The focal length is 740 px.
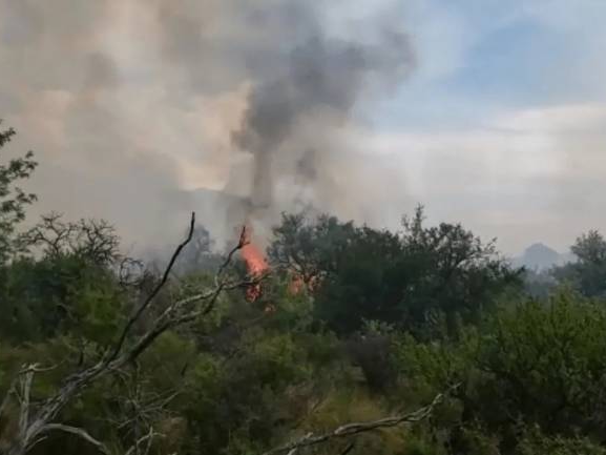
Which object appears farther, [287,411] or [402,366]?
[402,366]

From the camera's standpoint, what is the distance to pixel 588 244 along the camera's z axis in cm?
7193

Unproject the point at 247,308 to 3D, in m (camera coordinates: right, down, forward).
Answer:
(-2.32, 3.37, 30.90)

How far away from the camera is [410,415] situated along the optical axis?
10.1 feet

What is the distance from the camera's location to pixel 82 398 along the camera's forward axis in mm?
15514

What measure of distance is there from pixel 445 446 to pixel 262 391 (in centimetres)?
429

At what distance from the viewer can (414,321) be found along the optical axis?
39419 millimetres

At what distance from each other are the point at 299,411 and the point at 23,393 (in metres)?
13.9

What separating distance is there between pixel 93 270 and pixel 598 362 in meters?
14.5

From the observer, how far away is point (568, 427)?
16.5 metres

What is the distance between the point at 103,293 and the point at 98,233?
26.9 ft

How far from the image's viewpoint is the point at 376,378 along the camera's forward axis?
25208 mm

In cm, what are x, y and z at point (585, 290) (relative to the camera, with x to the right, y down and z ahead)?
(2428, 542, 6390)

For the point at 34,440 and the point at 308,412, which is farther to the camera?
the point at 308,412

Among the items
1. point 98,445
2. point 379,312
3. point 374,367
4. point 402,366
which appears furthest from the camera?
point 379,312

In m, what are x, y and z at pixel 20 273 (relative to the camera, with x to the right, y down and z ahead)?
(-9.49, 1.55, 24.93)

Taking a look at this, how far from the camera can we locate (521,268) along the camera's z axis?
41932 millimetres

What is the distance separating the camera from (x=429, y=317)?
123 feet

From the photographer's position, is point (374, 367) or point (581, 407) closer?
point (581, 407)

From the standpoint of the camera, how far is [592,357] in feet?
53.6

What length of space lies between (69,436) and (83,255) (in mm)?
9335

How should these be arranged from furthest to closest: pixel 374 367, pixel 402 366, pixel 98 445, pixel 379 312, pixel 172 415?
1. pixel 379 312
2. pixel 374 367
3. pixel 402 366
4. pixel 172 415
5. pixel 98 445

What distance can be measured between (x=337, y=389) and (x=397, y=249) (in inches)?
1003
